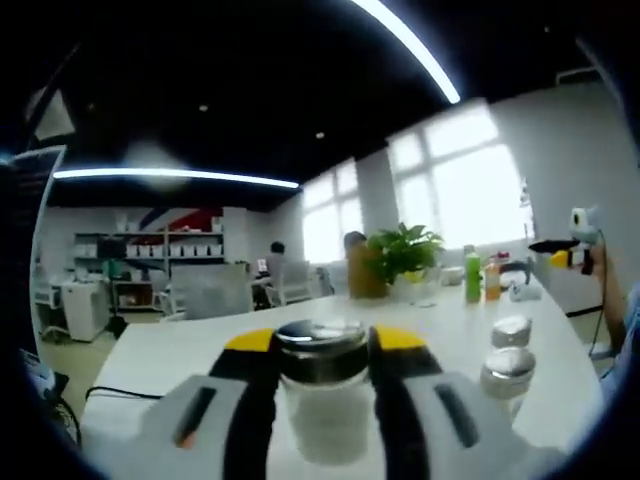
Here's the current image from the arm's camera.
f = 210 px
### Depth to the surface at (238, 369), please.
0.07m

### Relative to the camera, is the surface at (377, 147) nearer than the surface at (335, 288)?
no

### As seen in the photo, which lies farther from the camera: the surface at (290, 358) or the surface at (247, 249)?
the surface at (247, 249)

### Need depth of the surface at (266, 302) from the camera.
2.97m

### Compute the depth of the surface at (190, 371) in camera coordinates.
0.31m

